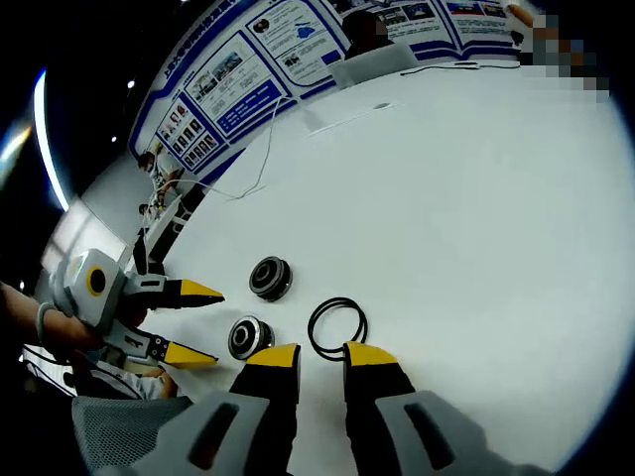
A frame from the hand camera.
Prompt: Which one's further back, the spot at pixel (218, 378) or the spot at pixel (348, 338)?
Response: the spot at pixel (218, 378)

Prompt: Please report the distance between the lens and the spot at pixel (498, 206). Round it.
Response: 0.13 m from the camera.

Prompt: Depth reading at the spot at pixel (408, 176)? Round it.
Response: That's 0.21 m.

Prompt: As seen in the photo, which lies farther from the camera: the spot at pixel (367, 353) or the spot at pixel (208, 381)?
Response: It's the spot at pixel (208, 381).

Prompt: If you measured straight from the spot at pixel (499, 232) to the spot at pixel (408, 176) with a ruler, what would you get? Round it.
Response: Around 0.12 m, point to point.

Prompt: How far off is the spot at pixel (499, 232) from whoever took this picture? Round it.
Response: Roughly 0.12 m from the viewpoint.

